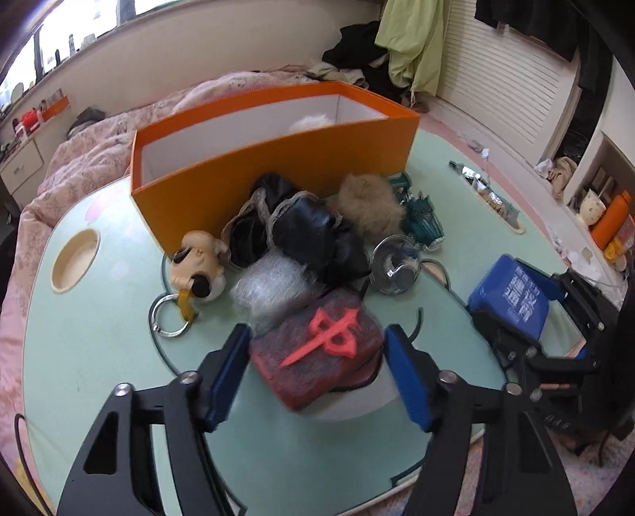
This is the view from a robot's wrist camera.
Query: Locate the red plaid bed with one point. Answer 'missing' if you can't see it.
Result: missing
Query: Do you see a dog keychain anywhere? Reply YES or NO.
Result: YES.
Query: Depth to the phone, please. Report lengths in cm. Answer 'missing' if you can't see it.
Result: missing
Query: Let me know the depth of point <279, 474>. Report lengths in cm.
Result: 8.4
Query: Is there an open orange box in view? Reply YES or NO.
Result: YES.
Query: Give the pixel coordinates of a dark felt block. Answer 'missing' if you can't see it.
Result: <318, 353>
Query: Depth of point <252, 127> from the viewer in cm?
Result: 22.1
